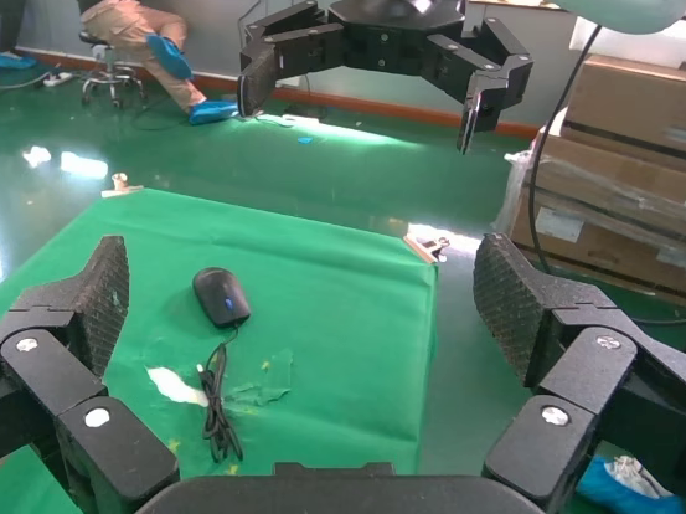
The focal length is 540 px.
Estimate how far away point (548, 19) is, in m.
2.28
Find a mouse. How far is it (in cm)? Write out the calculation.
Position in the image: (220, 297)
Edge pixels: (201, 306), (241, 287)
Apparent size = √((241 - 201)² + (306 - 287)²) = 44 px
Real size ≈ 5.6 cm
Depth = focal length × real size / apparent size = 540 × 5.6 / 44 = 68.7 cm
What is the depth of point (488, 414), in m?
1.33
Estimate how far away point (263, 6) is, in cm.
273.9
